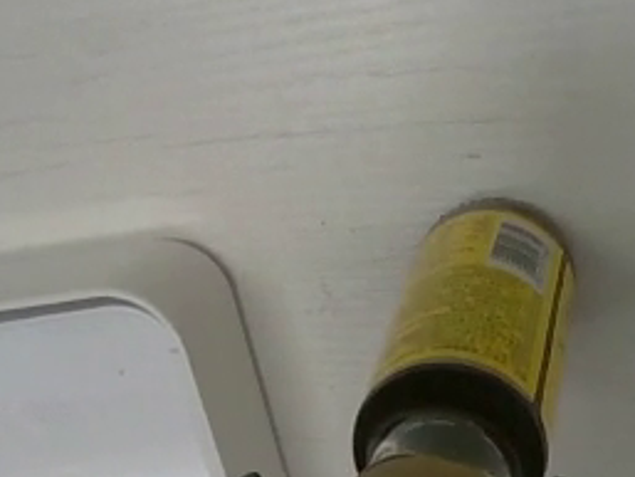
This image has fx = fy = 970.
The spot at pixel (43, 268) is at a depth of 29.0 centimetres.
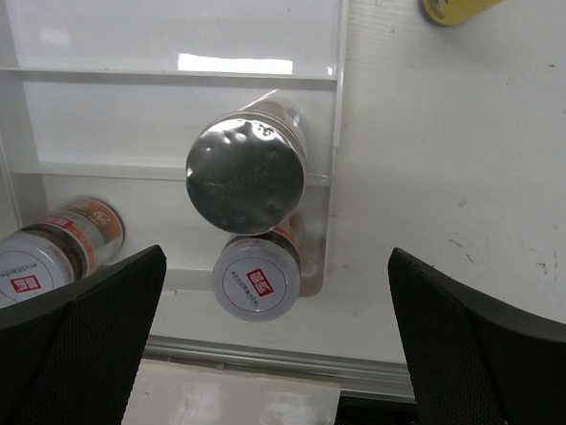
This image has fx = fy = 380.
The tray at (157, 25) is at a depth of 29.4 centimetres.
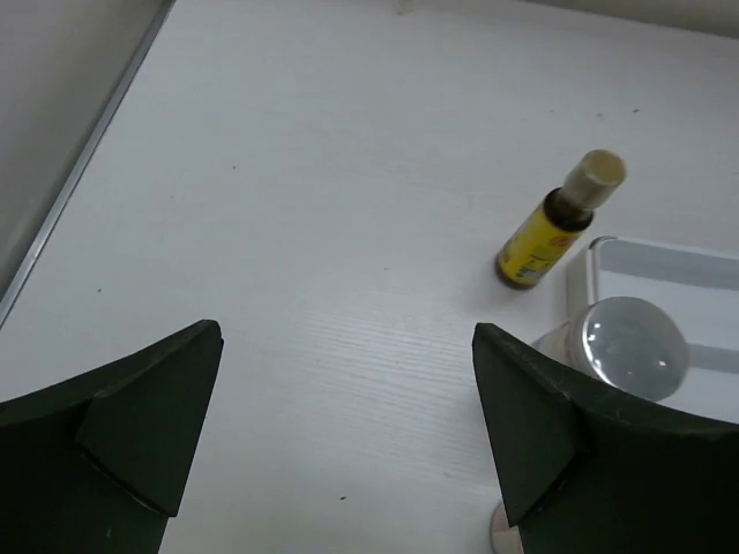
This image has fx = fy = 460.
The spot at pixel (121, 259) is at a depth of 39.9 centimetres.
